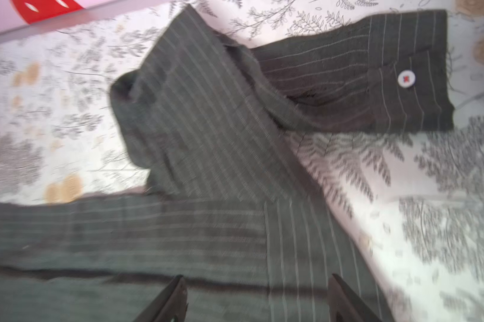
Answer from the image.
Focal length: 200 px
Input: Gripper aimed at the dark charcoal pinstriped cloth shirt at pixel (231, 222), within 2 cm? True or false?
Output: False
Input: How much farther forward along the approach axis is the dark charcoal pinstriped cloth shirt at pixel (231, 222) than the fingertips?
Output: 9.4 cm
